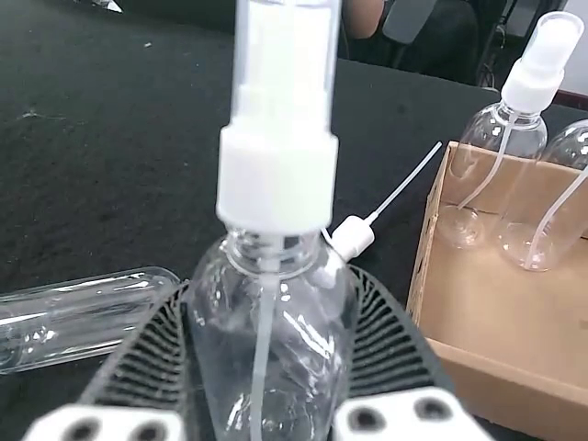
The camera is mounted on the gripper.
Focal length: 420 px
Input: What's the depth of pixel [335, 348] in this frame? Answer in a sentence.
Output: That's 10.7 cm.
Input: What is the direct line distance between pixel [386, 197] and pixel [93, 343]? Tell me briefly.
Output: Best guess: 25.0 cm.
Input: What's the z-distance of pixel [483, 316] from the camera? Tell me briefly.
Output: Looks like 29.0 cm.
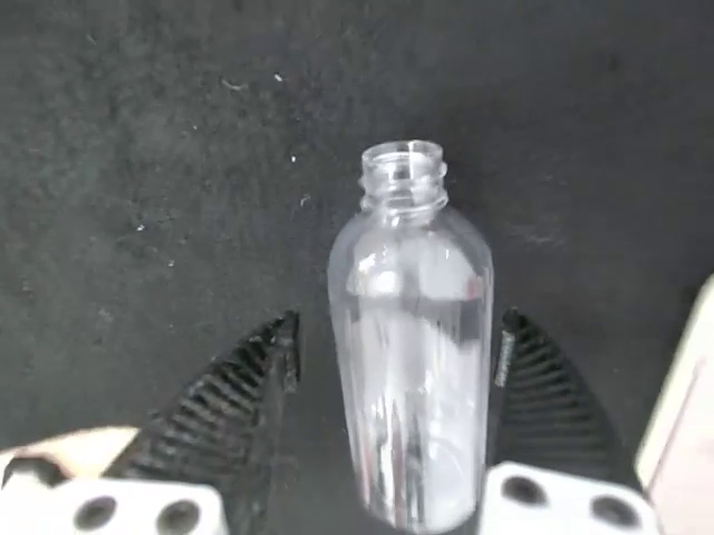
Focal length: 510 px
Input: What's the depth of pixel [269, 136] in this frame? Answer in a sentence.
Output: That's 13.7 cm.
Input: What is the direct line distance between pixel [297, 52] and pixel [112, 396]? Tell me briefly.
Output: Best guess: 13.8 cm.
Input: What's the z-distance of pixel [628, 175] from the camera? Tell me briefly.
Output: Looks like 13.7 cm.
